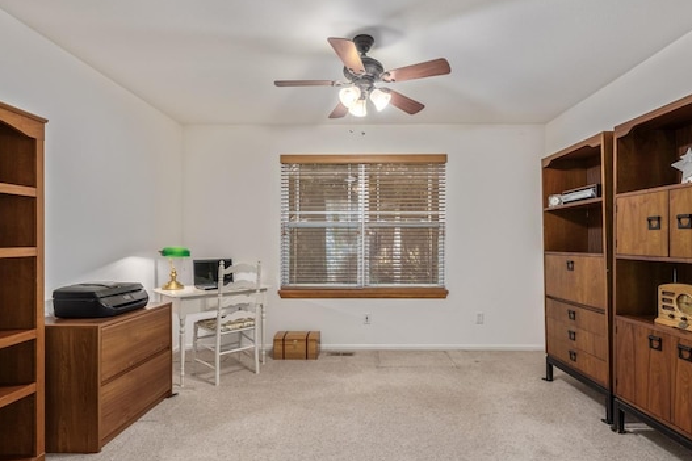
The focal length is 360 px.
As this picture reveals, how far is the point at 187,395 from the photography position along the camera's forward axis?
9.59ft

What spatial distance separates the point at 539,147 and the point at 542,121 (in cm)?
28

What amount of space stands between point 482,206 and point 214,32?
307 centimetres

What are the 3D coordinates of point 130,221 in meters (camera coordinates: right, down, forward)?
(-1.92, -0.08, 3.38)

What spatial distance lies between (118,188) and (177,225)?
97 centimetres

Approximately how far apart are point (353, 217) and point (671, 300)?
2847 mm

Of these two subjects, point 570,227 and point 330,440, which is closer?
point 330,440

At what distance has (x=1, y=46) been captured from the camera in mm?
2247

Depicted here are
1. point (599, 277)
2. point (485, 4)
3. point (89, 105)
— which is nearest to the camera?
point (485, 4)

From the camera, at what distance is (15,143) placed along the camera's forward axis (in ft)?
6.78

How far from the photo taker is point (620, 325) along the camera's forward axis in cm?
225

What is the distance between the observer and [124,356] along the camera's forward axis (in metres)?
2.40

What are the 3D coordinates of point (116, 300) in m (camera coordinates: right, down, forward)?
(-1.48, 0.46, 2.43)

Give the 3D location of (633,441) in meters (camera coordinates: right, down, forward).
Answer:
(1.77, 1.30, 2.11)

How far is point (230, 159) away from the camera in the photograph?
4239mm

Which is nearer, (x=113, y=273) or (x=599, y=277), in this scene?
(x=599, y=277)

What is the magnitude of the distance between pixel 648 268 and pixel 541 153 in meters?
2.07

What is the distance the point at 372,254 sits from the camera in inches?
163

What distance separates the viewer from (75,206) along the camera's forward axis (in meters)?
2.77

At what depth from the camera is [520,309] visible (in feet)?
13.1

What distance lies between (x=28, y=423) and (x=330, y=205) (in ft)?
9.68

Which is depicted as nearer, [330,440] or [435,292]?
[330,440]

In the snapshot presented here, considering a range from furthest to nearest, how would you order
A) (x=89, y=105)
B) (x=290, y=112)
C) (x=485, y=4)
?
(x=290, y=112)
(x=89, y=105)
(x=485, y=4)
